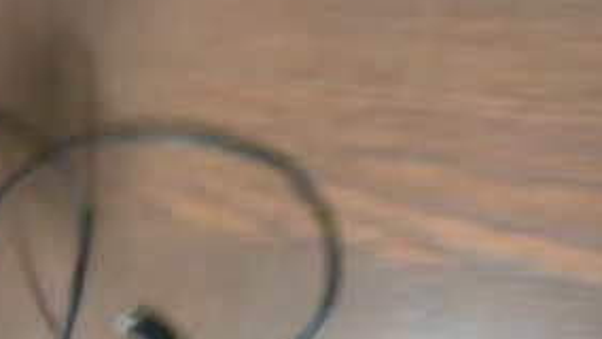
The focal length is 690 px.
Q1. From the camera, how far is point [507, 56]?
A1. Looks like 0.346 m.

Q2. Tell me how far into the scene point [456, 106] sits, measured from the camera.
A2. Maybe 0.354 m.

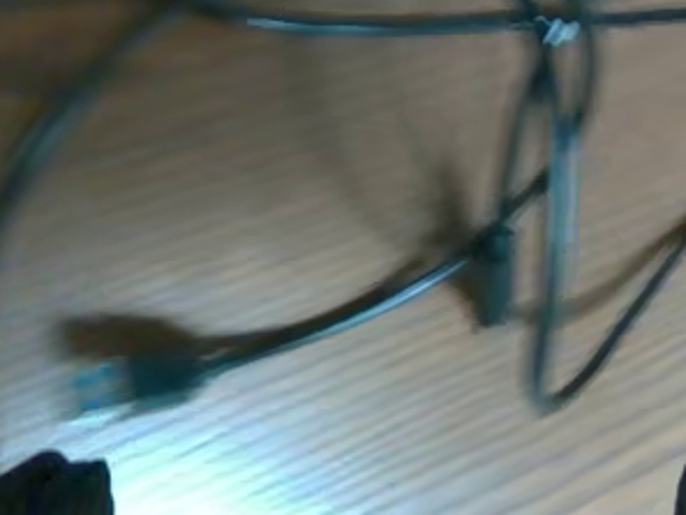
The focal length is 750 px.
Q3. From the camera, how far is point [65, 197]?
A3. Looks like 0.191 m.

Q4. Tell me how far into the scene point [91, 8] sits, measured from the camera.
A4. Maybe 0.192 m.

